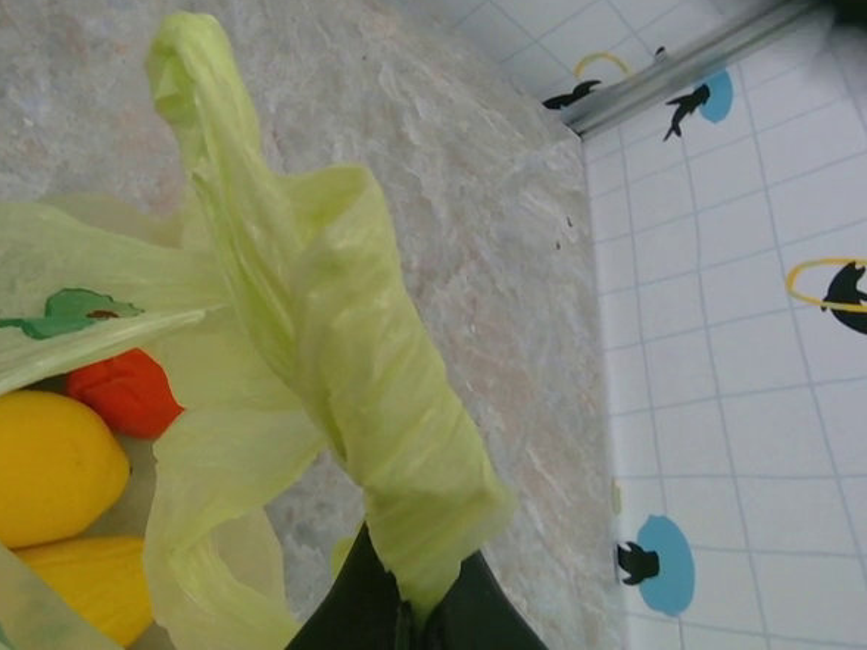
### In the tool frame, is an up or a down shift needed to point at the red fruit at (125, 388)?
Down.

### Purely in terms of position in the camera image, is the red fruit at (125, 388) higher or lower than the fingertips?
Higher.

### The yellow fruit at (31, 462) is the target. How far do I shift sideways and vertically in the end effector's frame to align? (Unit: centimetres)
Left by 14.1 centimetres and down by 7.5 centimetres.

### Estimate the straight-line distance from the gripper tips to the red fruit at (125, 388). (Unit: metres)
0.197 metres.

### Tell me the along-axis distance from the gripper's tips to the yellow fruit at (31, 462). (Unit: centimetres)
9.2 centimetres.

